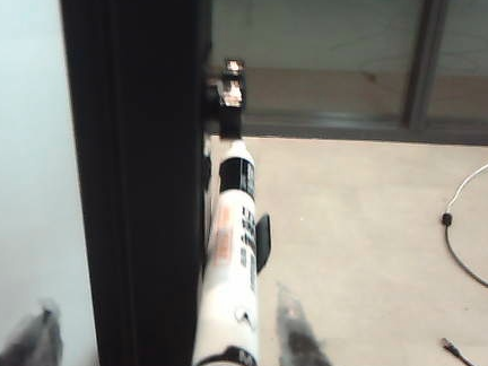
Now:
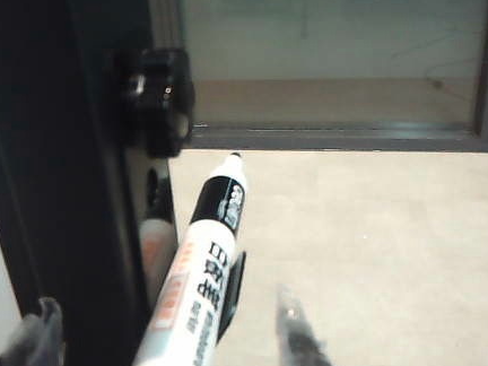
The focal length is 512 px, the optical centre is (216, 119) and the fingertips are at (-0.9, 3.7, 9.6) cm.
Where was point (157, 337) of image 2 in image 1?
[220, 269]
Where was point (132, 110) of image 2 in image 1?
[215, 106]
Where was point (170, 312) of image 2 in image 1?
[225, 254]
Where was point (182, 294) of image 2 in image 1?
[231, 242]
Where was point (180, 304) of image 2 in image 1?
[231, 249]
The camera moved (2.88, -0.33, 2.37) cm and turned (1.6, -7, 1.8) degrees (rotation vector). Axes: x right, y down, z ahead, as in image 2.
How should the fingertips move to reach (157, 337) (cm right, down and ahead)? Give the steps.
Same point in image 1: (220, 269)
Lens distortion: small
Corrected for the turn = (220, 269) rotated by (-1.6, 7, -1.8) degrees = (288, 285)
Parallax in x = 288 − 157 = 131 px
Pixels from centre = 288 − 216 = 72 px
Depth = (focal length × move right − pixels from centre × move ahead) ÷ parallax = (512 × 2.88 − 72 × 2.37) ÷ 131 = (1474.56 − 170.64) ÷ 131 = 1303.92 ÷ 131 = 10.0 cm
Right of the camera = (x − centre x) × depth ÷ focal length = (157 − 216) × 10.0 ÷ 512 = -1.2 cm
Down from the camera = (y − centre y) × depth ÷ focal length = (337 − 119) × 10.0 ÷ 512 = 4.3 cm
From the fingertips = (right, down, depth) − fingertips = (-1.2, 4.3, 10.0) − (-0.9, 3.7, 9.6) = (-0.3, 0.6, 0.4) cm
Would the fingertips close on that exact spot? yes
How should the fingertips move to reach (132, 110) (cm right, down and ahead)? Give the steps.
Same point in image 1: (215, 106)
Lens distortion: small
Corrected for the turn = (215, 106) rotated by (-1.6, 7, -1.8) degrees = (278, 119)
Parallax in x = 278 − 132 = 146 px
Pixels from centre = 278 − 216 = 62 px
Depth = (focal length × move right − pixels from centre × move ahead) ÷ parallax = (512 × 2.88 − 62 × 2.37) ÷ 146 = (1474.56 − 146.94) ÷ 146 = 1327.62 ÷ 146 = 9.1 cm
Right of the camera = (x − centre x) × depth ÷ focal length = (132 − 216) × 9.1 ÷ 512 = -1.5 cm
Down from the camera = (y − centre y) × depth ÷ focal length = (110 − 119) × 9.1 ÷ 512 = -0.2 cm
From the fingertips = (right, down, depth) − fingertips = (-1.5, -0.2, 9.1) − (-0.9, 3.7, 9.6) = (-0.6, -3.9, -0.5) cm
Would the fingertips close on that exact spot? no
